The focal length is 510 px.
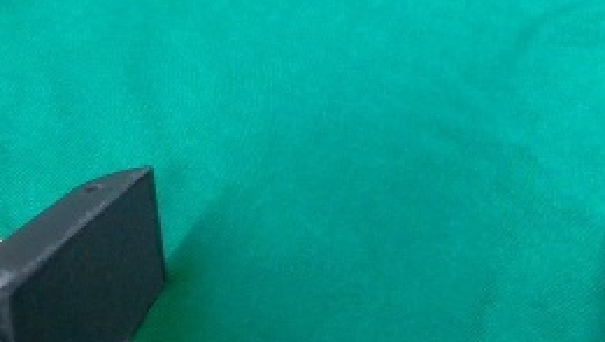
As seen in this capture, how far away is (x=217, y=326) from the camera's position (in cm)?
8.8

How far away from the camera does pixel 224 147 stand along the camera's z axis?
0.331 ft

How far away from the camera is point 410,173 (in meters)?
0.095

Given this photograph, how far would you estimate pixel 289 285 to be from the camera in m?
0.089

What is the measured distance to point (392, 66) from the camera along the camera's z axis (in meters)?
0.105

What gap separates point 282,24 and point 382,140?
3.7 centimetres

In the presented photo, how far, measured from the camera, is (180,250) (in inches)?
3.70

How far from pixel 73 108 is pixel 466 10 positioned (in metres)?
0.087

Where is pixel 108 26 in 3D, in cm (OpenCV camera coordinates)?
(-4.3, -3.2, 11.7)

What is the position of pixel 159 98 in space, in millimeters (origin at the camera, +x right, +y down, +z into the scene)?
(-29, -15, 107)

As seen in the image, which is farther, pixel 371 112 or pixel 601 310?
pixel 371 112

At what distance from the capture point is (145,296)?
0.082 meters

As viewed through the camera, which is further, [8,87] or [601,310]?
[8,87]

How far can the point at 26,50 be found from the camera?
0.115m

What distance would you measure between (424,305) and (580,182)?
0.125 ft

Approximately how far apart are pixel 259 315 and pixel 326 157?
3.1cm

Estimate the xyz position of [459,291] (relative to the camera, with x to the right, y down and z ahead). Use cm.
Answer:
(2.7, 2.1, 8.5)

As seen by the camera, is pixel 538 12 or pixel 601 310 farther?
pixel 538 12

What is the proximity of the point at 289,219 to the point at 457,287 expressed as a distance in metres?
0.032

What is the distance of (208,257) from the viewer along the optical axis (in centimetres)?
9.3

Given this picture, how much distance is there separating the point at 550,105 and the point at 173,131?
0.076 m
